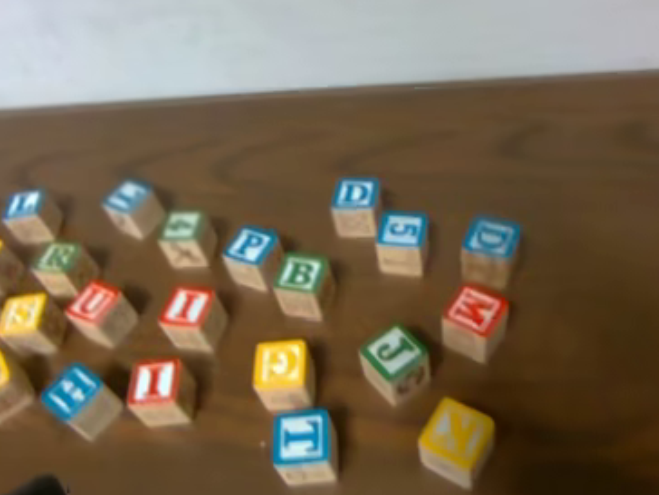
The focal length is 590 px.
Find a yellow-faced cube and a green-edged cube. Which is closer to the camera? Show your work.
Yellow-faced cube: at (455, 443), depth ~ 30.0 cm
Green-edged cube: at (395, 354), depth ~ 33.5 cm
Depths: 30.0 < 33.5
Closer to the camera: yellow-faced cube
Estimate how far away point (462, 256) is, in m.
0.38
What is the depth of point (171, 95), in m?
0.58
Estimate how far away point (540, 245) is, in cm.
40.3
